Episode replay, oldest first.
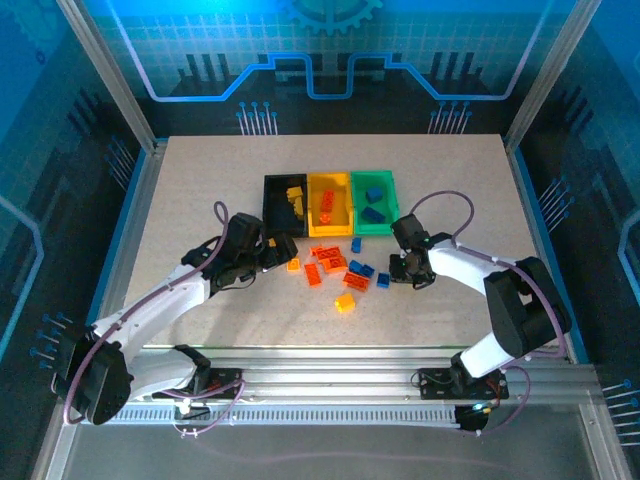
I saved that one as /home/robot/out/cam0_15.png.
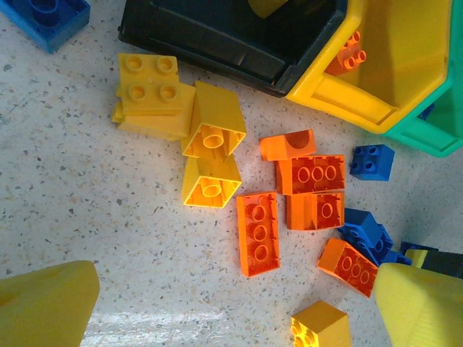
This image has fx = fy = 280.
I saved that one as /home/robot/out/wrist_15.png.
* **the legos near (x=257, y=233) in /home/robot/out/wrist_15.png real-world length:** 2.5 inches.
